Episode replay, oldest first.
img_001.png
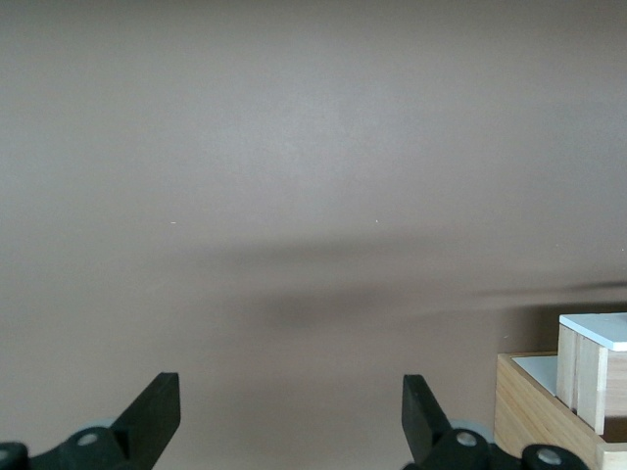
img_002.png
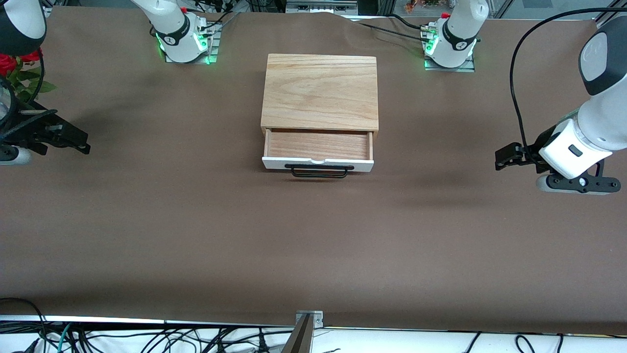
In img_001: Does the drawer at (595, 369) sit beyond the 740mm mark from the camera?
Nope

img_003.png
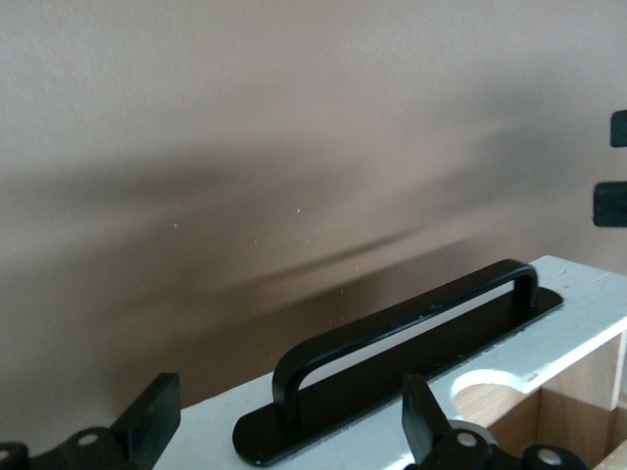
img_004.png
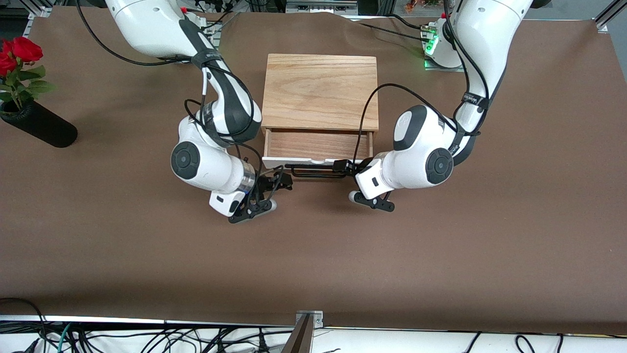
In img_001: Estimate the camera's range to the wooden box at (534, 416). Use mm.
About 466mm

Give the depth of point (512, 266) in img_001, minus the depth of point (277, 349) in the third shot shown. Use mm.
194mm

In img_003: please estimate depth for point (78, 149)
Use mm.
About 229mm

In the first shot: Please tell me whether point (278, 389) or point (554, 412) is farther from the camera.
Point (278, 389)

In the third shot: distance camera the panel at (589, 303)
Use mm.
About 235mm

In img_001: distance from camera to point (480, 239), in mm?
About 527mm

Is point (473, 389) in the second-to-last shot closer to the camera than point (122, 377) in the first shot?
Yep

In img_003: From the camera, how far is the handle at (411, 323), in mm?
About 193mm

